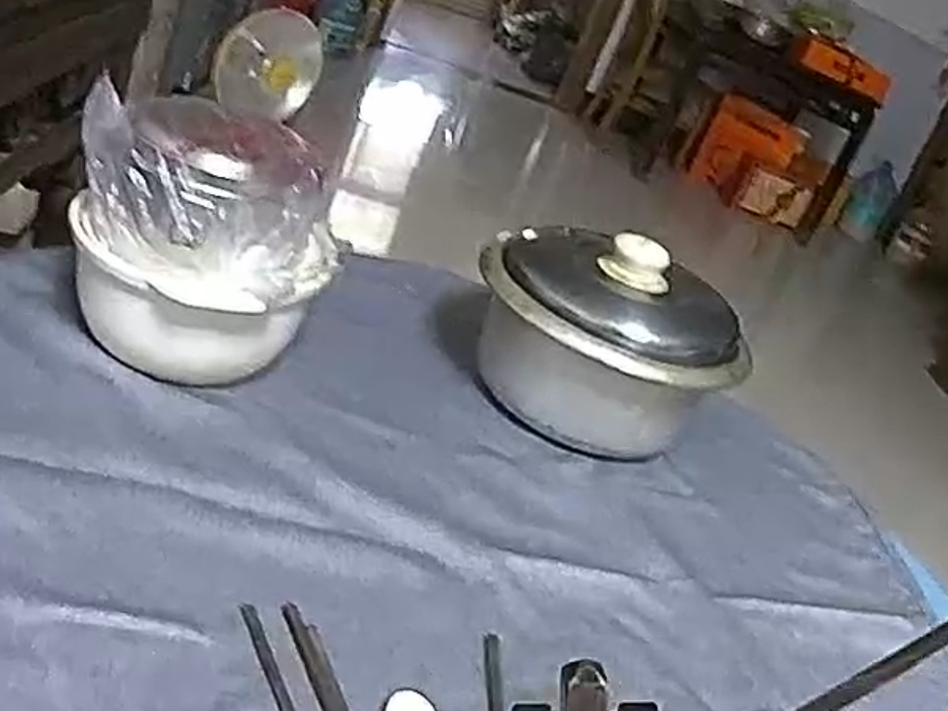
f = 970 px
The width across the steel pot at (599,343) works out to twenty centimetres.
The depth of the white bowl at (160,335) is fifty-five centimetres.
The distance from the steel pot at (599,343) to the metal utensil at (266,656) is thirty-two centimetres.
